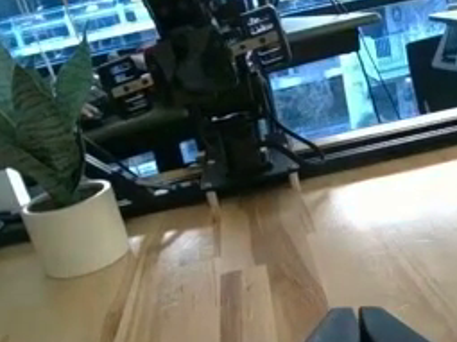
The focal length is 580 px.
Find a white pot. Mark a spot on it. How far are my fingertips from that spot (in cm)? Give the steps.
Where the fingertips would meet: at (366, 326), depth ≈ 10.9 cm
White pot: at (76, 233), depth ≈ 59.4 cm
Forward = object depth - fingertip depth = 59.4 - 10.9 = 48.5 cm
Right of the fingertips ≈ -25.0 cm
Down from the fingertips ≈ -1.2 cm
Total distance = √(forward² + right² + down²) = √(48.5² + (-25.0)² + (-1.2)²) = 54.6 cm
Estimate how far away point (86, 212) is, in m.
0.595
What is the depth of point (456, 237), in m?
0.528
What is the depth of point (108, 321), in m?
0.505
